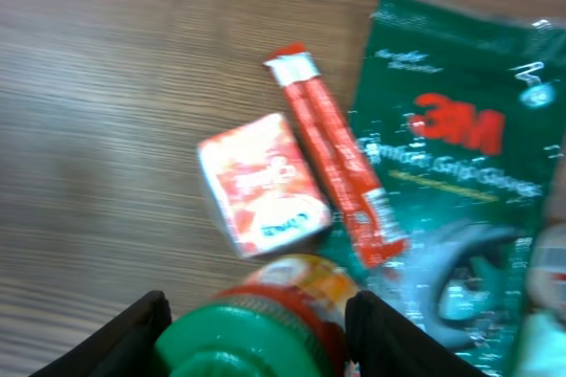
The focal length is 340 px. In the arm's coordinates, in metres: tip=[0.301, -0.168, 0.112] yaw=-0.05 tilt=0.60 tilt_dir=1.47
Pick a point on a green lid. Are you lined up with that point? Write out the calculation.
Green lid: at (227, 340)
Spot straight below the gripper: (260, 309)
Error right in the picture ≈ -0.007 m
Error up in the picture ≈ -0.001 m
Picture right, in the arm's axes = (cos(yaw), sin(yaw)) = (cos(-0.05), sin(-0.05)) = (0.999, -0.050)
Picture up, in the arm's axes = (-sin(yaw), cos(yaw)) = (0.050, 0.999)
Move = error right × picture right + error up × picture up = -0.007 × (0.999, -0.050) + (-0.001) × (0.050, 0.999) = (-0.007, -0.001) m
Goal = tip + move = (0.301, -0.168) + (-0.007, -0.001) = (0.294, -0.169) m
Distance to move = √((-0.007)² + (-0.001)²) = 0.007 m
Lined up (within 0.02 m)? 0.007 < 0.02, so yes
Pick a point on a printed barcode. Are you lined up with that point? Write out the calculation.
Printed barcode: at (374, 197)
Spot straight below the gripper: (260, 309)
Error right in the picture ≈ 0.070 m
Error up in the picture ≈ 0.045 m
Picture right, in the arm's axes = (cos(yaw), sin(yaw)) = (cos(-0.05), sin(-0.05)) = (0.999, -0.050)
Picture up, in the arm's axes = (-sin(yaw), cos(yaw)) = (0.050, 0.999)
Move = error right × picture right + error up × picture up = 0.070 × (0.999, -0.050) + 0.045 × (0.050, 0.999) = (0.072, 0.041) m
Goal = tip + move = (0.301, -0.168) + (0.072, 0.041) = (0.373, -0.127) m
Distance to move = √(0.072² + 0.041²) = 0.083 m
Lined up (within 0.02 m)? 0.083 ≥ 0.02, so no
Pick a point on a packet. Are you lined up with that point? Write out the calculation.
Packet: at (473, 88)
Spot straight below the gripper: (260, 309)
Error right in the picture ≈ 0.140 m
Error up in the picture ≈ 0.117 m
Picture right, in the arm's axes = (cos(yaw), sin(yaw)) = (cos(-0.05), sin(-0.05)) = (0.999, -0.050)
Picture up, in the arm's axes = (-sin(yaw), cos(yaw)) = (0.050, 0.999)
Move = error right × picture right + error up × picture up = 0.140 × (0.999, -0.050) + 0.117 × (0.050, 0.999) = (0.146, 0.110) m
Goal = tip + move = (0.301, -0.168) + (0.146, 0.110) = (0.447, -0.058) m
Distance to move = √(0.146² + 0.110²) = 0.183 m
Lined up (within 0.02 m)? 0.183 ≥ 0.02, so no
